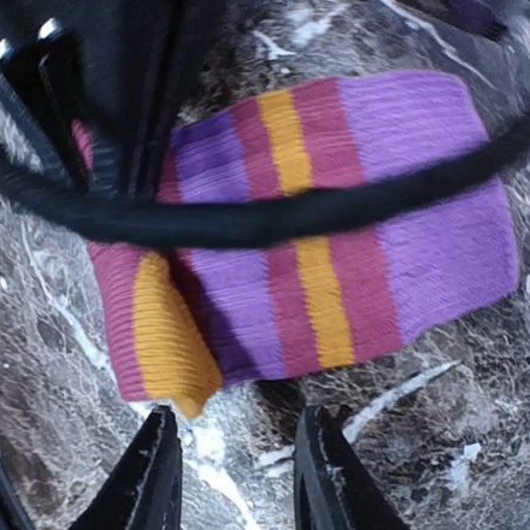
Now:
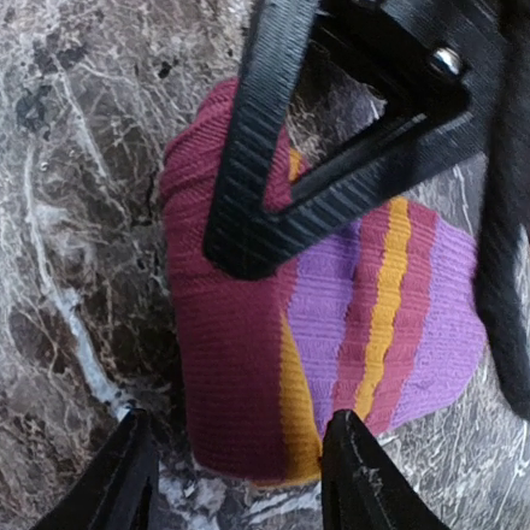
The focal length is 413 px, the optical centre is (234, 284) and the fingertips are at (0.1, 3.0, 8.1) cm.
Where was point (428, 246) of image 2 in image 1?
[337, 114]
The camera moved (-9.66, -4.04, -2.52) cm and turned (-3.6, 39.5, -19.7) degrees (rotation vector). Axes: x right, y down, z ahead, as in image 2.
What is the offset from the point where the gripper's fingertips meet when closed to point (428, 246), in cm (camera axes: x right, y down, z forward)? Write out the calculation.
In image 1: (337, 114)
Lens distortion: noticeable, but triangulation still works here
Without the rotation = (337, 114) rotated by (3.6, -39.5, 19.7) degrees = (105, 74)
Disparity in x = 105 - 428 = -323 px
Pixels from centre = 105 - 234 = -129 px
Depth = (focal length * move right - pixels from centre * move ahead) / disparity = (413 * (-9.66) - (-129) * (-2.52)) / (-323) = (-3989.58 - 325.08) / (-323) = -4314.66 / (-323) = 13.4 cm
Right of the camera ≈ 6.8 cm
Down from the camera ≈ -1.3 cm
Offset = (right, down, depth) - fingertips = (6.8, -1.3, 13.4) - (0.1, 3.0, 8.1) = (6.7, -4.3, 5.3) cm
Between the fingers? no
